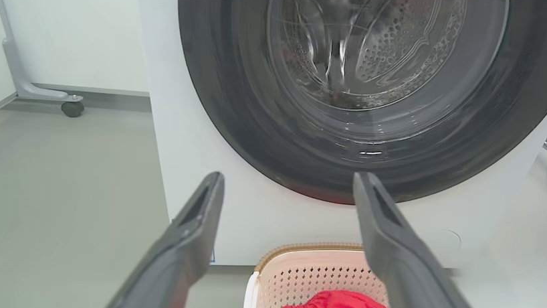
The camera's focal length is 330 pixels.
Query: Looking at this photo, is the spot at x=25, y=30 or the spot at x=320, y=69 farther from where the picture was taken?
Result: the spot at x=25, y=30
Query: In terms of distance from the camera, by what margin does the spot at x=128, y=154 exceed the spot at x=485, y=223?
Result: ~437 millimetres
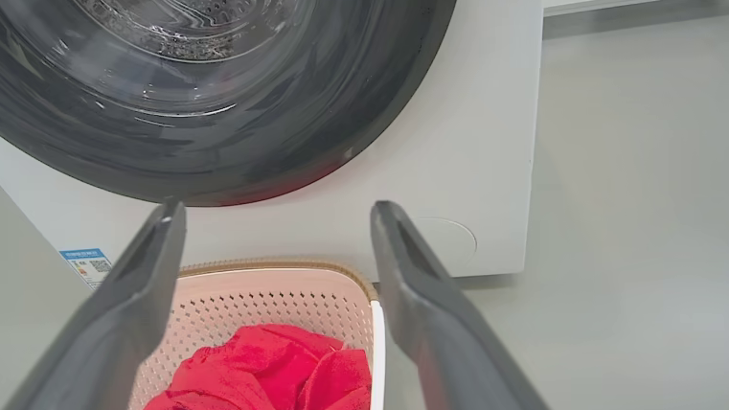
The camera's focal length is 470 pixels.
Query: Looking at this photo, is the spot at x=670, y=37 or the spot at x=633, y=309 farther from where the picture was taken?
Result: the spot at x=670, y=37
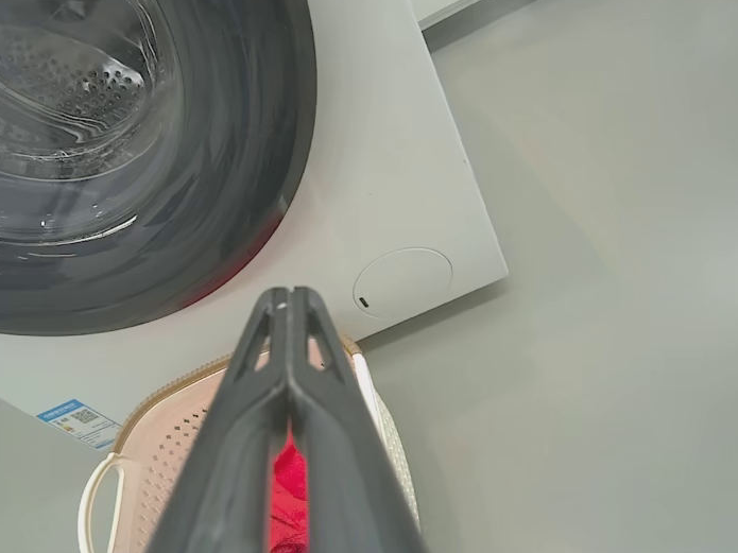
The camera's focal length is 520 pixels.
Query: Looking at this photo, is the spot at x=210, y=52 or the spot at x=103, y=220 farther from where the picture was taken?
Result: the spot at x=103, y=220
